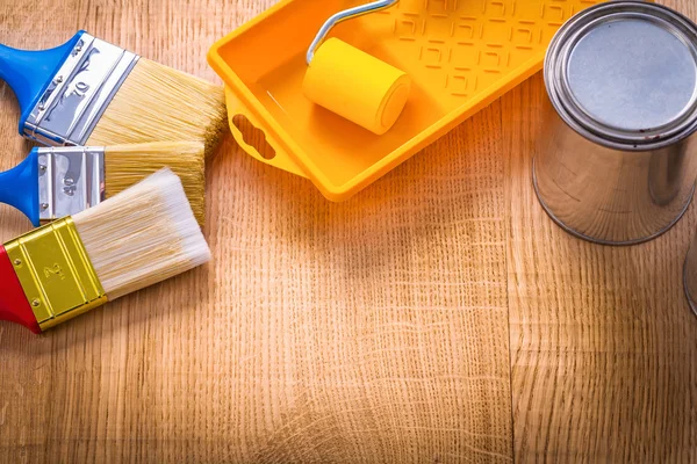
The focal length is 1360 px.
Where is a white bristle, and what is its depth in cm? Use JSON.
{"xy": [142, 236], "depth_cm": 73.9}
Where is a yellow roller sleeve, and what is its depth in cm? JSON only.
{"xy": [357, 86], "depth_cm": 74.6}
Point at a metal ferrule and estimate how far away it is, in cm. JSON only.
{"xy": [79, 93], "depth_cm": 76.3}
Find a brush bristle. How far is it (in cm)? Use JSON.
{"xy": [163, 109], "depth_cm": 76.4}
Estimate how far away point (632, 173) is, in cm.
69.7
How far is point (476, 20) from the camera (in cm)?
78.4
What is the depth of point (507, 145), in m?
0.776
